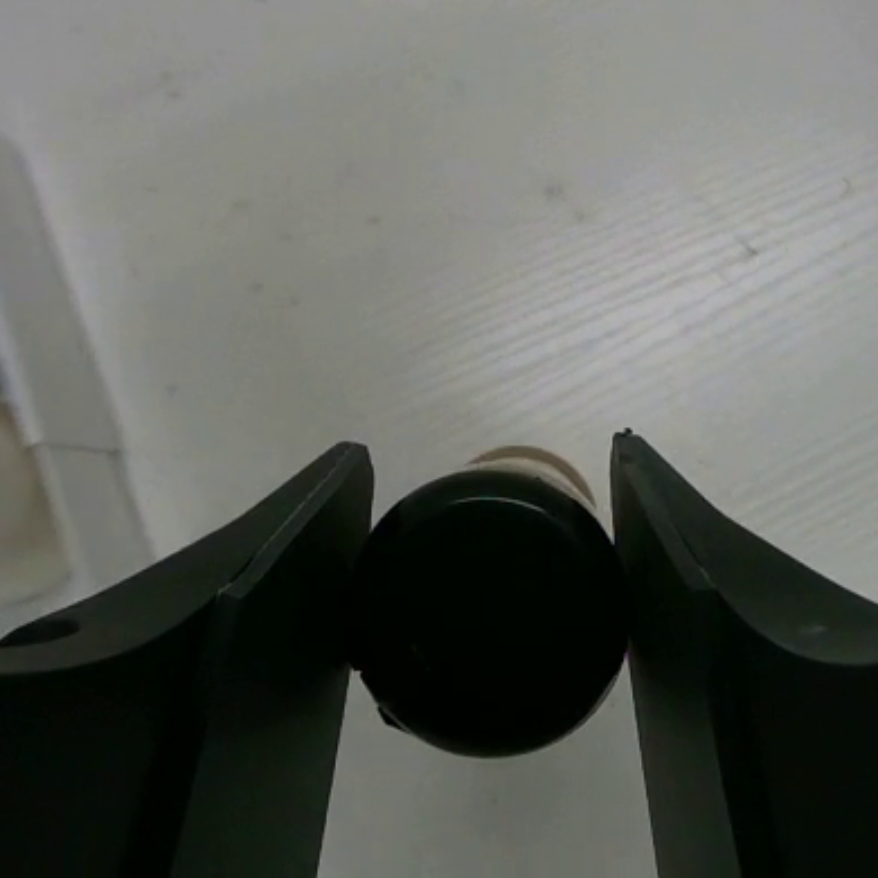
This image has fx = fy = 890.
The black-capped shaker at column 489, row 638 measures four centimetres across.
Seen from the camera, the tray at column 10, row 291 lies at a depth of twenty-seven centimetres.
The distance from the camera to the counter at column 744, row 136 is twenty-nine centimetres.
